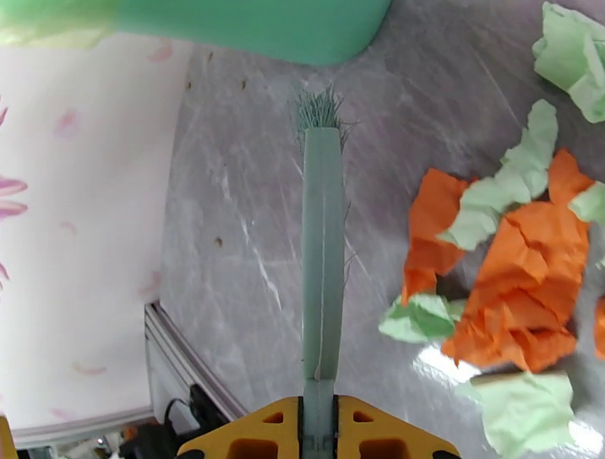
<question>For this photo, is pixel 230,123 or pixel 446,274 closer to the camera?</question>
<answer>pixel 446,274</answer>
<question>I want to know how far pixel 391,27 is from the camera. Round it.</question>
<answer>about 22 cm</answer>
<question>does pixel 40,153 sit further than 30 cm away from the lens
Yes or no?</question>
<answer>yes</answer>
<question>Is pixel 410,69 less than 9 cm out from the lens? Yes or no?</question>
<answer>no</answer>
<question>Is pixel 568,450 set back farther from the camera than pixel 196,208? Yes or no?</question>
<answer>no</answer>
